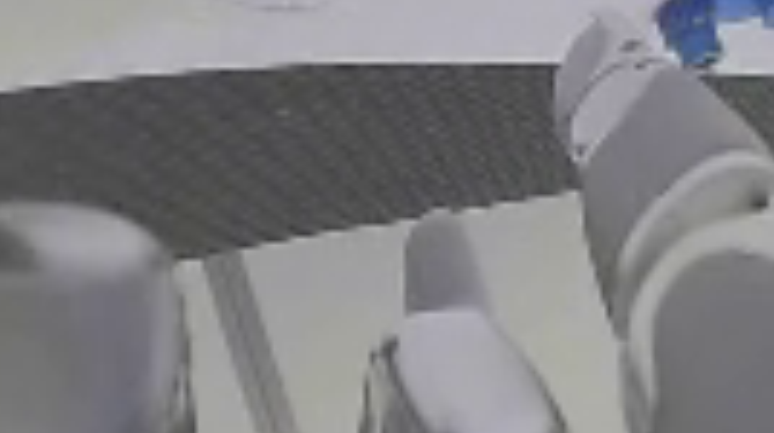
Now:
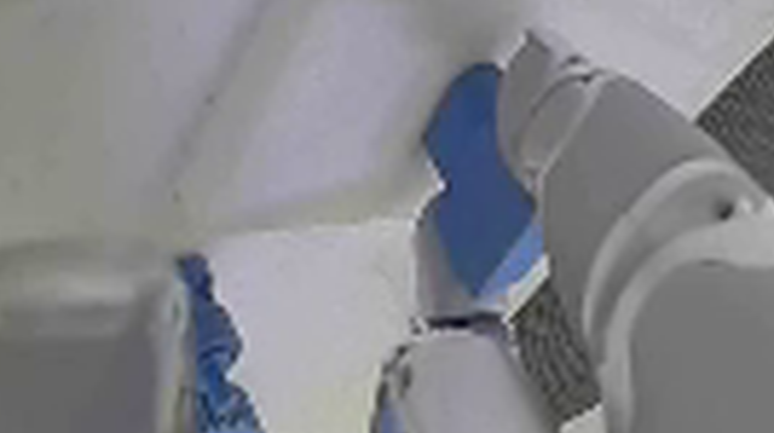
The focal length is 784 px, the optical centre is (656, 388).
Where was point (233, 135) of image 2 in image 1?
out of view
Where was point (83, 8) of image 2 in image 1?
out of view
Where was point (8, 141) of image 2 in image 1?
out of view
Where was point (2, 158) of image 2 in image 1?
out of view
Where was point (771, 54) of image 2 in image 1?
out of view
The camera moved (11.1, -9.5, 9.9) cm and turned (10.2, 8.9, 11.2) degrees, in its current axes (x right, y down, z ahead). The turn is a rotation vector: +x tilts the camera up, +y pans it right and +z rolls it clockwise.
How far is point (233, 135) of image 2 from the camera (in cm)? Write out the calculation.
Same point in image 1: out of view, so can't triangulate
Estimated depth ≈ 10.7 cm
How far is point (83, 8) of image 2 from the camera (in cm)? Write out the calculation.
Same point in image 1: out of view, so can't triangulate
Estimated depth ≈ 7.1 cm
